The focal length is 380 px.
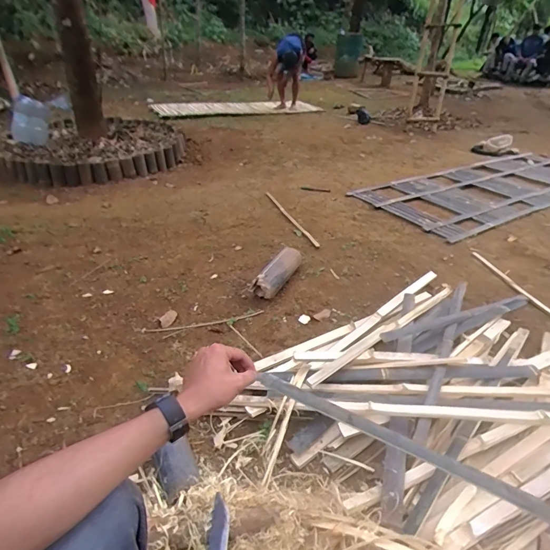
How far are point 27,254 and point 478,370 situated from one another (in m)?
1.927

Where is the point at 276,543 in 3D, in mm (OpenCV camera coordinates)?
(3, 520, 734)

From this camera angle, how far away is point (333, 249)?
1.938 meters

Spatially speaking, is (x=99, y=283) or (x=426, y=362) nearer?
(x=426, y=362)

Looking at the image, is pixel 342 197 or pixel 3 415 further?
pixel 342 197

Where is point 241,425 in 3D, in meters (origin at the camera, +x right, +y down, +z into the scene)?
(-0.091, 0.410, 1.032)

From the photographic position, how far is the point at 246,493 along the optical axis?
2.810 feet

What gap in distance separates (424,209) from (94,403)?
2128mm

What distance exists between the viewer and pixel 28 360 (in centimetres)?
122.4

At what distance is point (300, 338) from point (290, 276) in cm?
37.4

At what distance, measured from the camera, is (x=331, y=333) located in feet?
4.436

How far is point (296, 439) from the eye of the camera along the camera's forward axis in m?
0.985

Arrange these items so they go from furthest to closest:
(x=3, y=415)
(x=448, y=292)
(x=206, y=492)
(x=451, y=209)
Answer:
(x=451, y=209) > (x=448, y=292) > (x=3, y=415) > (x=206, y=492)

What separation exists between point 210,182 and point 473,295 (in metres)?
1.884

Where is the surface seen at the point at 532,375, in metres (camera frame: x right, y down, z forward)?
(0.753, 0.294, 1.105)

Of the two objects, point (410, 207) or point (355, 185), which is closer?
point (410, 207)

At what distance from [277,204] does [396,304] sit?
48.76 inches

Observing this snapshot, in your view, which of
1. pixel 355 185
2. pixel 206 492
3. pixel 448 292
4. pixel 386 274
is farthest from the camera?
pixel 355 185

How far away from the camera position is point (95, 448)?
405 millimetres

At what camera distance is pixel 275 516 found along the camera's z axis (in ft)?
2.568

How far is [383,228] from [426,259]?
352 millimetres

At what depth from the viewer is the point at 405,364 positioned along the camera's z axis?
112.4 cm

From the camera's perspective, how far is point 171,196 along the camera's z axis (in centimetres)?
256.3
